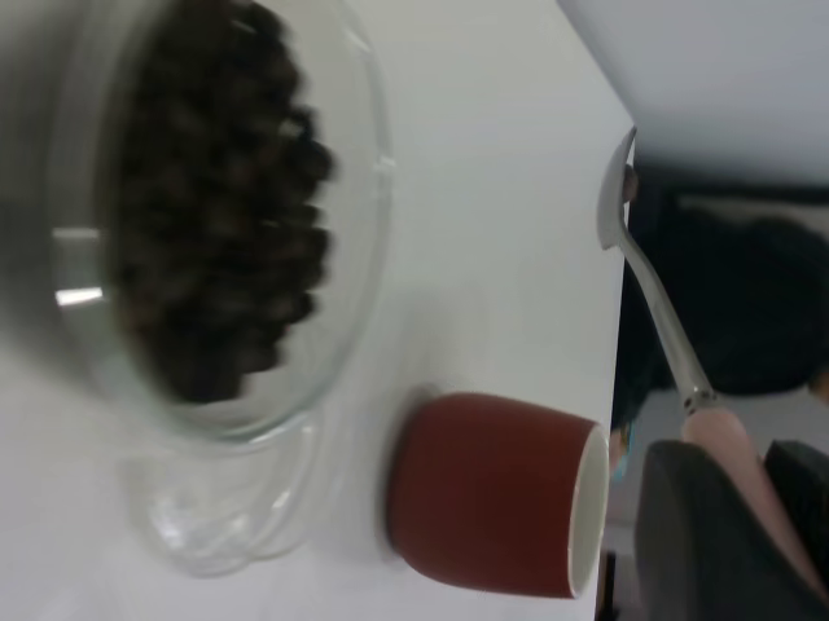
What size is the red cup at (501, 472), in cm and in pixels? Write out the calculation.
Real size: about 8.7 cm
Endpoints: (482, 589), (513, 401)
Size in pixels = sqrt((513 - 482)^2 + (589 - 401)^2) = 191 px
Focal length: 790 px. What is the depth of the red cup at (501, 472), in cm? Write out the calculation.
Depth = focal length * real size / size in pixels = 790 * 8.7 / 191 = 36.0 cm
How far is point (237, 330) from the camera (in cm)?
14.0
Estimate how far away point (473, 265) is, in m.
0.465
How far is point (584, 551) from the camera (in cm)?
39.0
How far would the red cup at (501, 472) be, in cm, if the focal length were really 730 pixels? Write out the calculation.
Depth = focal length * real size / size in pixels = 730 * 8.7 / 191 = 33.3 cm
